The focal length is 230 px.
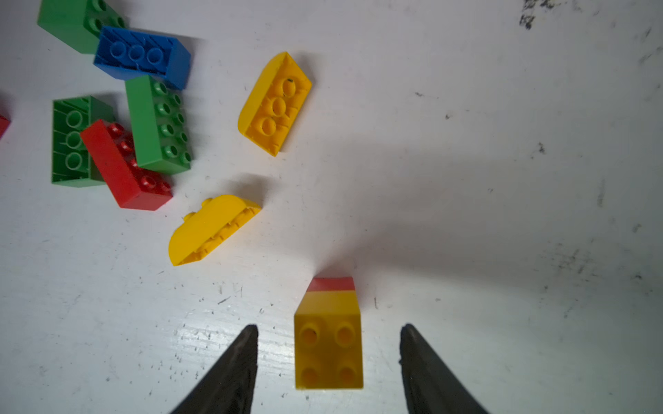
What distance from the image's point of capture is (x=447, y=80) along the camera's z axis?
0.195 meters

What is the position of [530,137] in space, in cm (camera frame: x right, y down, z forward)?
(16.3, -5.1, 18.8)

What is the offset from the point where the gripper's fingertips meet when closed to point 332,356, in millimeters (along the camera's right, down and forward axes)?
(0, 12, 8)

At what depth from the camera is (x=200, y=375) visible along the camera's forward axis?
7.22 inches

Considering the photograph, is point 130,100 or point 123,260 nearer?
point 130,100

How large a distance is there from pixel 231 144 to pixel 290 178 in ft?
0.189

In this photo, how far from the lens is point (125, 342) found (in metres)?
0.188

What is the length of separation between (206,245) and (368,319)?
137 mm

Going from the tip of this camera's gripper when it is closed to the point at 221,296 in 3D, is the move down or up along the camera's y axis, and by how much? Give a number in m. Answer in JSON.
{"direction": "down", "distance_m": 0.019}

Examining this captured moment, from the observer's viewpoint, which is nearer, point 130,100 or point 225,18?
point 130,100

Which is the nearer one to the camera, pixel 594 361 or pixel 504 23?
pixel 594 361

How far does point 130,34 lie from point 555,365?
408 mm

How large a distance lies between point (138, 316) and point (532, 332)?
31.0cm

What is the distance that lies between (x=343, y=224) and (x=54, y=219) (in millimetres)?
249

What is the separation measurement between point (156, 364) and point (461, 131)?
302mm

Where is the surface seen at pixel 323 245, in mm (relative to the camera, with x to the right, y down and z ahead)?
(-5, 31, 187)

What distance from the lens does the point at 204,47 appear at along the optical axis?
0.676ft

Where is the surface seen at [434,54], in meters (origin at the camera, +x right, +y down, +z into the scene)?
(0.089, -0.119, 0.197)

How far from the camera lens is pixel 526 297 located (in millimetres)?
178

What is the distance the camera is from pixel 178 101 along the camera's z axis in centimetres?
19.7

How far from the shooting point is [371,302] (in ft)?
0.598

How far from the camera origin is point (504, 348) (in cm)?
17.5

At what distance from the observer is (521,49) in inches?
7.65

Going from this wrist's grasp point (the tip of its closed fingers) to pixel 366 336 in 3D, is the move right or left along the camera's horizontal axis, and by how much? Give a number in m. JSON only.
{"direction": "right", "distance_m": 0.028}

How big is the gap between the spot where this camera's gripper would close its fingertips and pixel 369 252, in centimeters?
9.7
